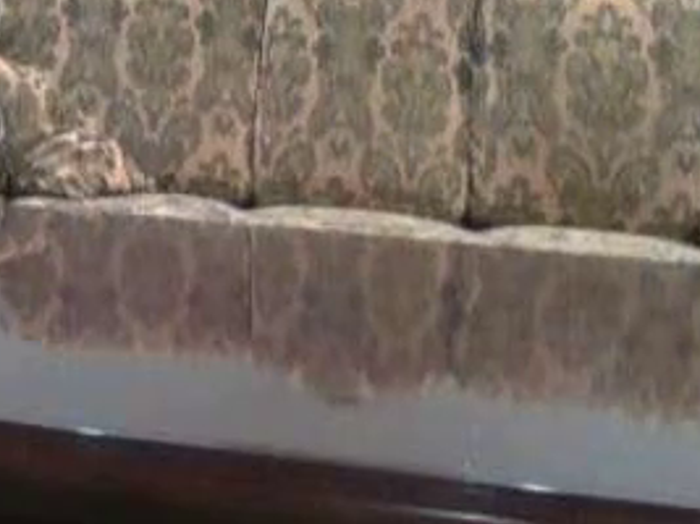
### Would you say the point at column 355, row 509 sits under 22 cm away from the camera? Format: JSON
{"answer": false}

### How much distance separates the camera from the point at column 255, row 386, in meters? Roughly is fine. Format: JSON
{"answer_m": 0.56}

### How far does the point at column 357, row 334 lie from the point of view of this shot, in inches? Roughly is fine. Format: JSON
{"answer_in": 28}

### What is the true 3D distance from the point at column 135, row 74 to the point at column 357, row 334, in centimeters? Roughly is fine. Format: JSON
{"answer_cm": 166}

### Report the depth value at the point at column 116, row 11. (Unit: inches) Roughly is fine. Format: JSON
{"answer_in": 88}

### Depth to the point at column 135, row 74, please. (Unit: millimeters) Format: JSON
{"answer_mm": 2216}

